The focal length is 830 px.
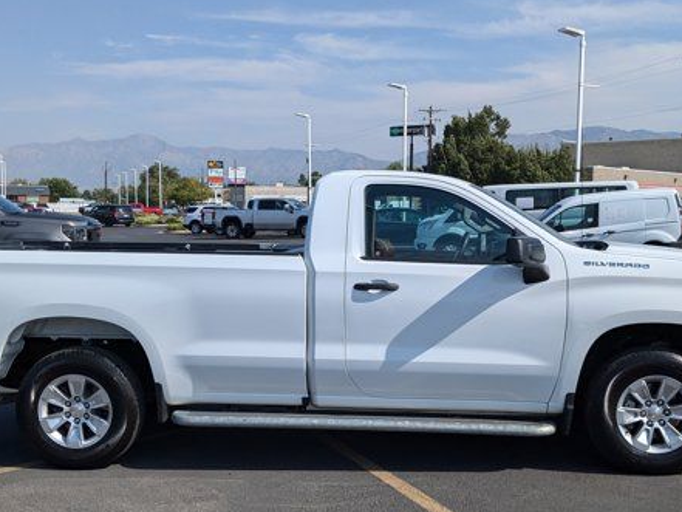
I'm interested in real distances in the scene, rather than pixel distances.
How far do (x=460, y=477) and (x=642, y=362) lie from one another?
4.47ft

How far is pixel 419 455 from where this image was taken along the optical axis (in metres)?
5.79

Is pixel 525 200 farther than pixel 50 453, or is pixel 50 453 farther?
pixel 525 200

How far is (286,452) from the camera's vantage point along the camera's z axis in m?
5.85

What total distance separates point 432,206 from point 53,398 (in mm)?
2784

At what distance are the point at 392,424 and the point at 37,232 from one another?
9.78 meters

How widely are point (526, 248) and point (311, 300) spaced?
1.37 m

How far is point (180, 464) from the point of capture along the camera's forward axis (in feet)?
18.3

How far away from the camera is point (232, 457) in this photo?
577 cm

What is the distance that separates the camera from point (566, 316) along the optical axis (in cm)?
519

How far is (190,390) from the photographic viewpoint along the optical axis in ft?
17.6

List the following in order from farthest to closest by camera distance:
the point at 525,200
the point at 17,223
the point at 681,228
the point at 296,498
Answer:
1. the point at 525,200
2. the point at 681,228
3. the point at 17,223
4. the point at 296,498

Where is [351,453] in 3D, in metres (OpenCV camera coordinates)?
(0.08, 1.39, 5.82)

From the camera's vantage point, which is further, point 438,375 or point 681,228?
point 681,228

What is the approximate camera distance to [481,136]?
56533 mm

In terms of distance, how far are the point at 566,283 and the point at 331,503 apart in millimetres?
1982

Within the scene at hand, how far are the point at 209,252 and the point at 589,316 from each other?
96.8 inches

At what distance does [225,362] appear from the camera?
529 centimetres

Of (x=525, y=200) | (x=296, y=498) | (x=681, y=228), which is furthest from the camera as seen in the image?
(x=525, y=200)

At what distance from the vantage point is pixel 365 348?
17.2 ft

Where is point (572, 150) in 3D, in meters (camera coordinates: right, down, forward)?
(22.21, -10.06, 79.50)

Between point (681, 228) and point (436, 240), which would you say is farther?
point (681, 228)

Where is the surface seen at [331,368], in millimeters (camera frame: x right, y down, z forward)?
(-59, 715, 5243)
